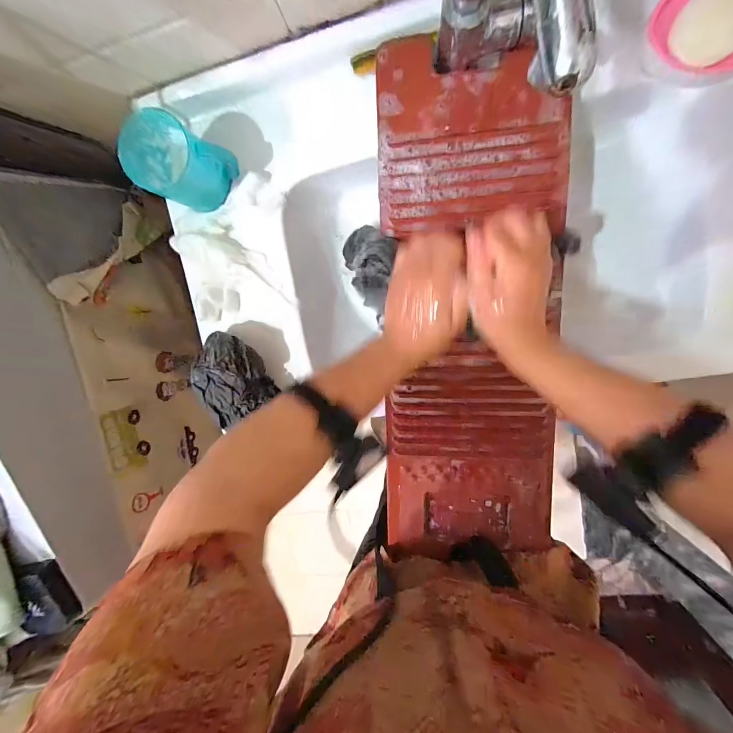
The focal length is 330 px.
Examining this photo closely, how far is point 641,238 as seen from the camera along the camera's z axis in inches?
16.50

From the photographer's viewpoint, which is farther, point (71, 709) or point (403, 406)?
point (403, 406)

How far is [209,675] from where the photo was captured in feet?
0.505

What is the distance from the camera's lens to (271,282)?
452mm

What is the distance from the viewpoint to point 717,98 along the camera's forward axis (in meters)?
0.342

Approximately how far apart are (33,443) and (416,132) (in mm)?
548

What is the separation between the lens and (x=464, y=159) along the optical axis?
360 millimetres

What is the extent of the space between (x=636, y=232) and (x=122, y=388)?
28.11 inches

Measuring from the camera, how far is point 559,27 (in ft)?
0.520

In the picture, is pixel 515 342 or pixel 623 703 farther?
pixel 515 342

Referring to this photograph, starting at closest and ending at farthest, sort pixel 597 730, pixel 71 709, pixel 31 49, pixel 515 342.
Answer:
1. pixel 71 709
2. pixel 597 730
3. pixel 515 342
4. pixel 31 49

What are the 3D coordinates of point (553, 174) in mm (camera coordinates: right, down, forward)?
(199, -204, 350)

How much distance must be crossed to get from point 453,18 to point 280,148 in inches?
9.30

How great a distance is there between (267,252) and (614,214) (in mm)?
466

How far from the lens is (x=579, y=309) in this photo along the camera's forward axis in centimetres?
48.1

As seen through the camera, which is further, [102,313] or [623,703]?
[102,313]

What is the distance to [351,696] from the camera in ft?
0.583

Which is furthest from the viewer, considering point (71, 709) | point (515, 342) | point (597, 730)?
point (515, 342)

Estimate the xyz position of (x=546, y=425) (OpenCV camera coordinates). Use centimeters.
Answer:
(21.0, 7.0, 38.6)

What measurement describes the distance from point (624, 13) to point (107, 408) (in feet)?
2.430

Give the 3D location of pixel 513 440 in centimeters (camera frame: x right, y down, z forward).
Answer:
(17.7, 8.9, 39.7)

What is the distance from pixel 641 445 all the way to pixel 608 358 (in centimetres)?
24.3

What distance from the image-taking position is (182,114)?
42.4 cm
